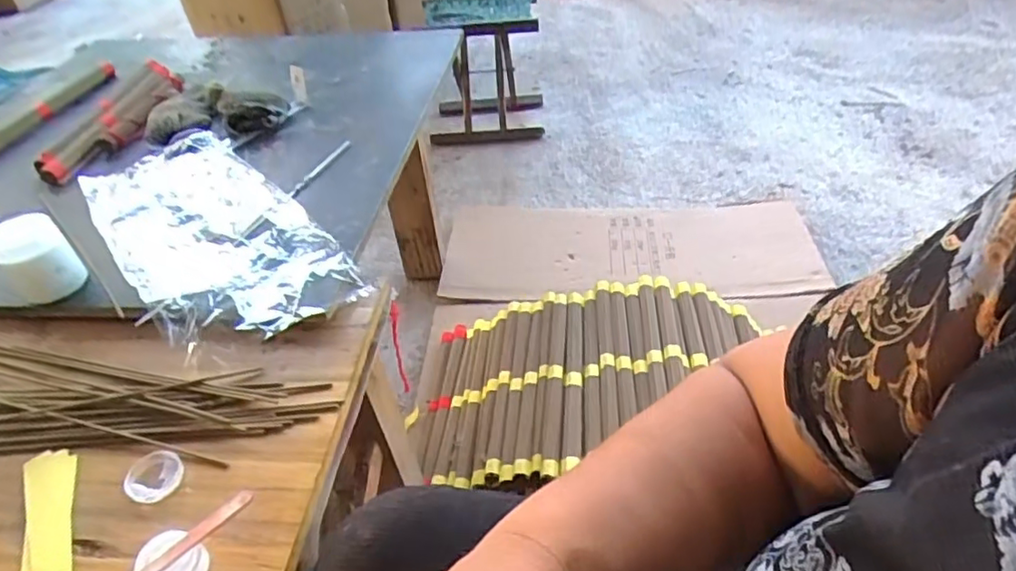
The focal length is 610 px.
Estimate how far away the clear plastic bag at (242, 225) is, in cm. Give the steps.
Endpoints: (142, 318), (332, 236)
True span ~ 21.8 cm
Apparent span = sqrt((332 - 142)**2 + (318 - 236)**2) = 207 px
Distance = focal length * true span / apparent span = 610 * 21.8 / 207 = 64.2 cm
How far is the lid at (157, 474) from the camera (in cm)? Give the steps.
Endpoints: (124, 477), (183, 477)
True span ~ 4.3 cm
Apparent span = 183 - 124 = 59 px
Distance = focal length * true span / apparent span = 610 * 4.3 / 59 = 44.5 cm
